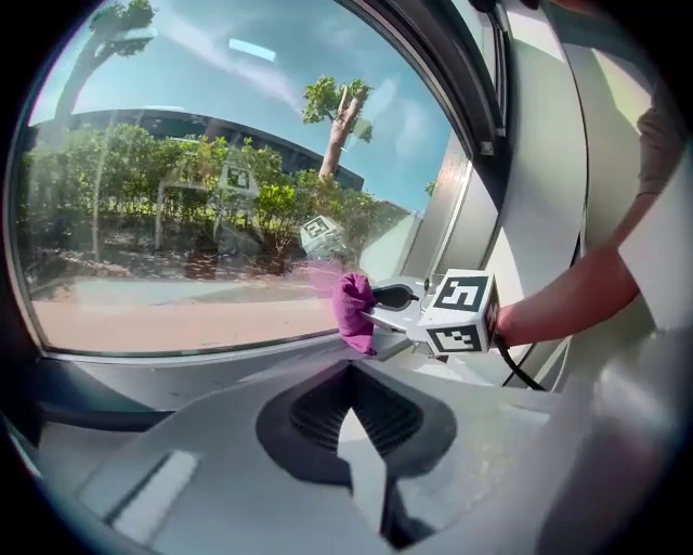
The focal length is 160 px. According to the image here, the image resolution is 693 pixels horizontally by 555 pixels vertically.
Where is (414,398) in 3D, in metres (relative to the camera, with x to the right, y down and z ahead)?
(0.028, 0.051, 0.058)

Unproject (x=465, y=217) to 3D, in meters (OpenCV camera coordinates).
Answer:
(0.354, -0.190, 0.422)

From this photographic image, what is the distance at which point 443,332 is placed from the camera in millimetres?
140

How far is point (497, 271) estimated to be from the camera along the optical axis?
1.256 ft

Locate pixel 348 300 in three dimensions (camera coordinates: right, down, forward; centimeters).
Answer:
(-0.2, 3.1, 22.9)

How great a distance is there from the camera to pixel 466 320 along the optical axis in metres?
0.12

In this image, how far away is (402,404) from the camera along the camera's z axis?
0.06 meters

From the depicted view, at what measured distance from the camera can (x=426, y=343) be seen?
165mm

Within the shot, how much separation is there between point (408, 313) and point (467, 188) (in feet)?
1.59

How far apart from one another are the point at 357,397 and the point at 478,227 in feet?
1.76

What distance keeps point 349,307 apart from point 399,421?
0.577 feet

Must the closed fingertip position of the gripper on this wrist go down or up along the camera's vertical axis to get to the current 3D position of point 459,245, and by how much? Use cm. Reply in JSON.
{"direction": "up", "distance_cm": 15.6}

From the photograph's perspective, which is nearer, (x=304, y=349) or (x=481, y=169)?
(x=304, y=349)

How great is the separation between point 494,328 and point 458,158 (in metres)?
0.57

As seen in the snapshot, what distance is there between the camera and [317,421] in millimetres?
69

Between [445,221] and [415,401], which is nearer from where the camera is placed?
[415,401]

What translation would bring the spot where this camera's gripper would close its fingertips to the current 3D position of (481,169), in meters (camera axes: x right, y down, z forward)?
(0.404, -0.396, 0.260)

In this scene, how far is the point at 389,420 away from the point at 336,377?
0.122 feet

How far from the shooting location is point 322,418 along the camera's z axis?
0.07 m

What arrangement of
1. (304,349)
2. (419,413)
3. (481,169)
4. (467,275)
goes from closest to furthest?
(419,413) < (467,275) < (304,349) < (481,169)

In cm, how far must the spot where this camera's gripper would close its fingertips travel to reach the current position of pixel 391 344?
27.4

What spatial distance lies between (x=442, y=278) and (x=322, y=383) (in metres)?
0.17

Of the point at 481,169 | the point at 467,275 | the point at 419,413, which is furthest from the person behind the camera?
the point at 481,169

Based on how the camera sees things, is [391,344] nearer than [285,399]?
No

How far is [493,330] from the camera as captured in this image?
13.2cm

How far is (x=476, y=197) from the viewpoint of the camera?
15.38 inches

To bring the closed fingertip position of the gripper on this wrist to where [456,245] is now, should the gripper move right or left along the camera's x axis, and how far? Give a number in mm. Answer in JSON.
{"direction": "right", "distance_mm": 321}
